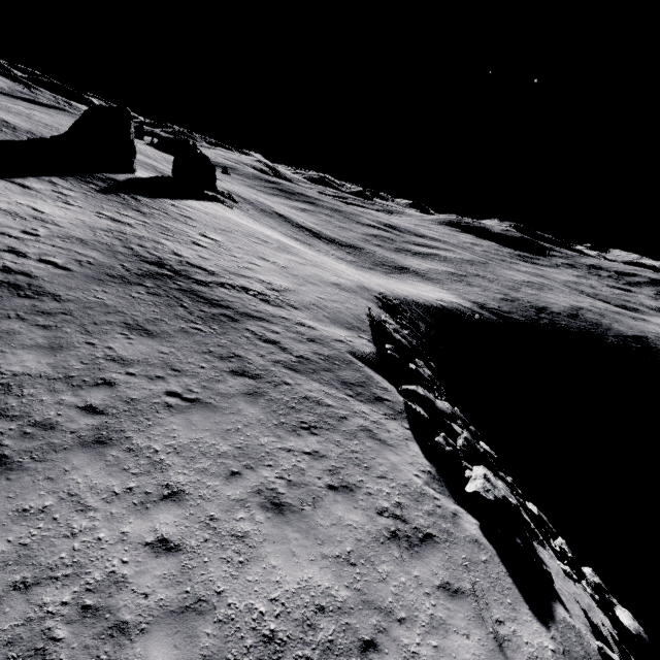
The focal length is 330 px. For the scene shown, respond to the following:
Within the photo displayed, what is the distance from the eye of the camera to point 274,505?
736 centimetres

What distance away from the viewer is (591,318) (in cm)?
7644

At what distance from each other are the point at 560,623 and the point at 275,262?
2386 centimetres

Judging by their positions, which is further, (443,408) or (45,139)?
(45,139)

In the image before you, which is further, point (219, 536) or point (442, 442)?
point (442, 442)

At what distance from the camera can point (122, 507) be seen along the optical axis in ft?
20.9

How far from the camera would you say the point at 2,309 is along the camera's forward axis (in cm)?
1029

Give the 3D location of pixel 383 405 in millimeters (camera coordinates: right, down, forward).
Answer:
(1950, 2783, 12117)

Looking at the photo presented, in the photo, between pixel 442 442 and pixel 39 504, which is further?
pixel 442 442

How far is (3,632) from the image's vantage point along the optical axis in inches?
177

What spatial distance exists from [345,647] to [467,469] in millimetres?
6751

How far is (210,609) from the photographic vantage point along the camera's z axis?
5.38 metres

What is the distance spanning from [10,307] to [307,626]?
1236cm

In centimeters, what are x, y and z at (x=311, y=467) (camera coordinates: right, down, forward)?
(-47, 360, 864)

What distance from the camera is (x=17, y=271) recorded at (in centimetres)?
1235

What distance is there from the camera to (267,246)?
30.4 metres

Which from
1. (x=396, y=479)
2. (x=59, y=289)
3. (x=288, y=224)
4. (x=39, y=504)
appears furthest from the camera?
(x=288, y=224)

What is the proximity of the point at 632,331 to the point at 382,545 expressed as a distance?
93.9 meters

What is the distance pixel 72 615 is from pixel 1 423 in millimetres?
4602

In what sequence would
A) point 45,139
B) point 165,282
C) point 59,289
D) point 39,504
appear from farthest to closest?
point 45,139 → point 165,282 → point 59,289 → point 39,504

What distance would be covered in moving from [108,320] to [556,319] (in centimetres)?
8287

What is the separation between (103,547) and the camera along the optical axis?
18.7ft

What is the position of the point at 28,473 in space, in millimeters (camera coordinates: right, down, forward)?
(-5866, 2798, 6418)
